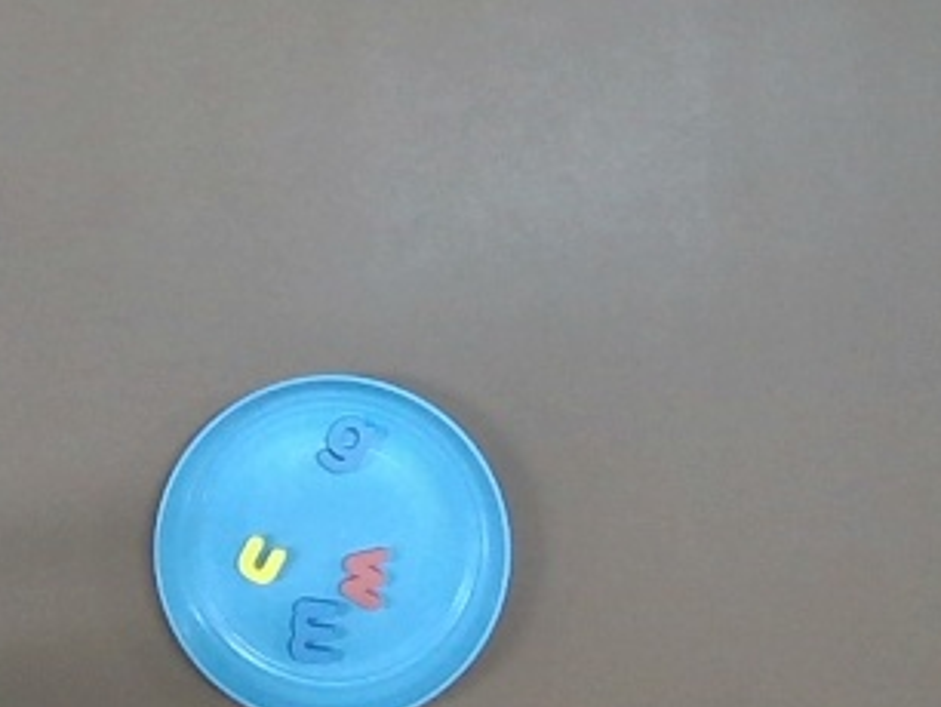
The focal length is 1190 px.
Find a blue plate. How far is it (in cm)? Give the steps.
Position in the image: (336, 524)
Edge pixels: (155, 551), (508, 551)
Size in the image = 508 - 155 = 353 px
Physical size ≈ 19.7 cm
Distance from the camera = focal length × physical size / size in the image = 1190 × 19.7 / 353 = 66.4 cm
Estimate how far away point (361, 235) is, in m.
0.679
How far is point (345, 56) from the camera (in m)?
0.676
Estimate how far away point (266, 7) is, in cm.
67.6
